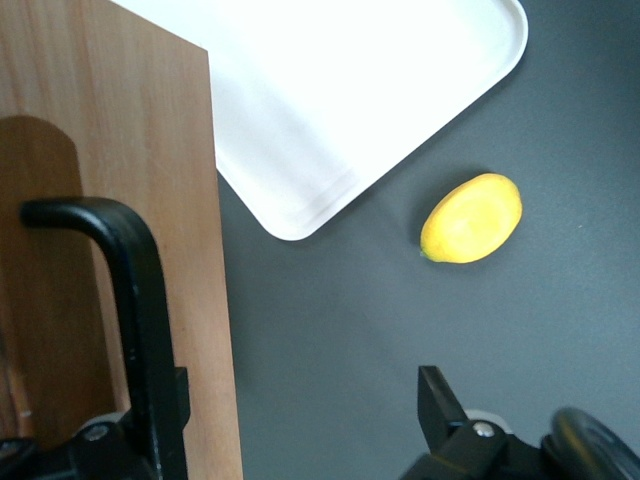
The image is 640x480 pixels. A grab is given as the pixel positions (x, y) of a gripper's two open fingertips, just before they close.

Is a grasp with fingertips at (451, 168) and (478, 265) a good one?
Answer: Yes

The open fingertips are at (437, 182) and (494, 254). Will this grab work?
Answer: Yes

